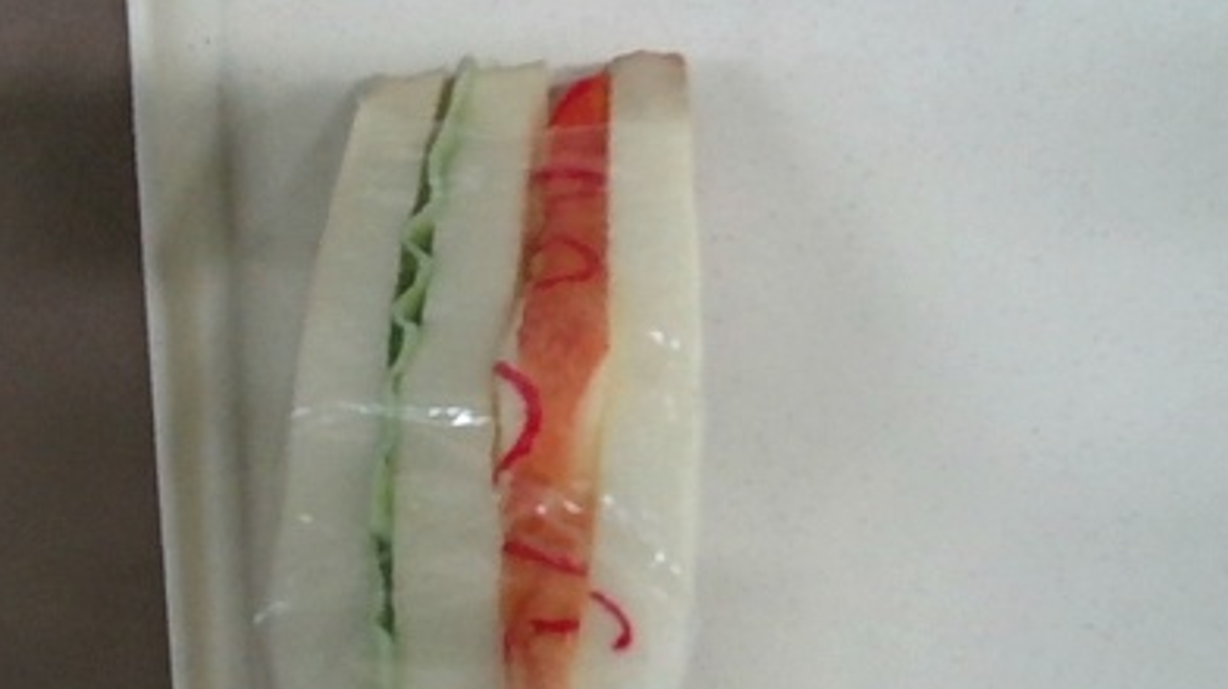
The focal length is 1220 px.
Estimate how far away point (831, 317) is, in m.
0.205
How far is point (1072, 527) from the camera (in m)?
0.218
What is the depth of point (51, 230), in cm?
19.6
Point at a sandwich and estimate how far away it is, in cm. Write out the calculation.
Pixel: (496, 505)
Endpoints: (274, 562), (693, 586)
Size in pixels = sqrt((693 - 274)^2 + (586 - 562)^2) = 420 px
Real size: about 4.8 cm
Depth = focal length * real size / size in pixels = 1220 * 4.8 / 420 = 13.9 cm
